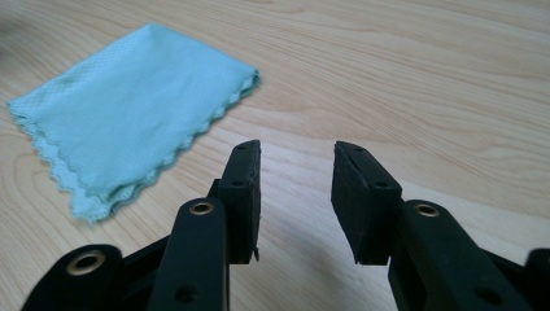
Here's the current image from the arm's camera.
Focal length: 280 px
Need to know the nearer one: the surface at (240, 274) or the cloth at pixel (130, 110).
It looks like the surface at (240, 274) is nearer.
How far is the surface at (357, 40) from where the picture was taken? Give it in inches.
Roughly 8.4in.
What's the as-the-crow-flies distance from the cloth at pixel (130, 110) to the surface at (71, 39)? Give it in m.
They're about 0.125m apart.
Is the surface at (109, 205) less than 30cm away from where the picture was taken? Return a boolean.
true
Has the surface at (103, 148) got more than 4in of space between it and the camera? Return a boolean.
true
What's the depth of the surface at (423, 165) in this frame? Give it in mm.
Maybe 146mm.
